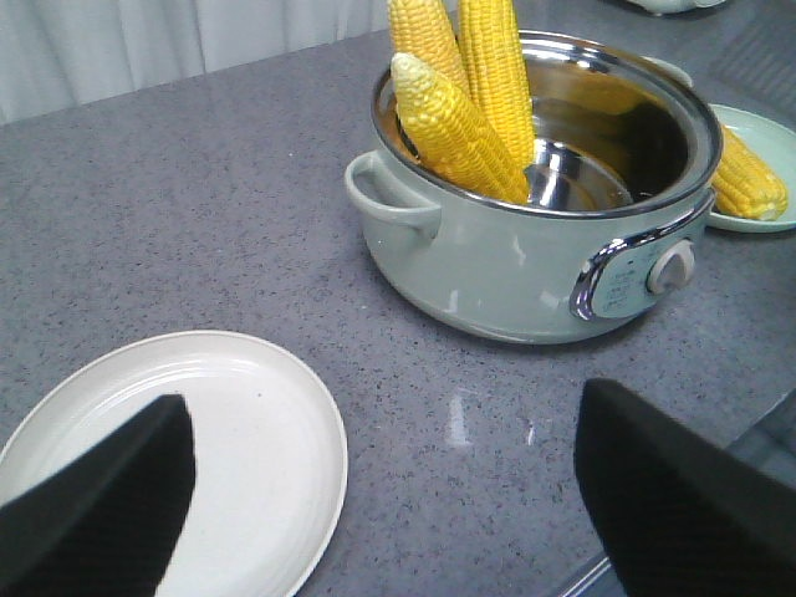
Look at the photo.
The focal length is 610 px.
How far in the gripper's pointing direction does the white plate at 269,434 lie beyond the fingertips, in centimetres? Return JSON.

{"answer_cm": 22.0}

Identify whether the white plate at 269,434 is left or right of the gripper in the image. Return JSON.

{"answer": "left"}

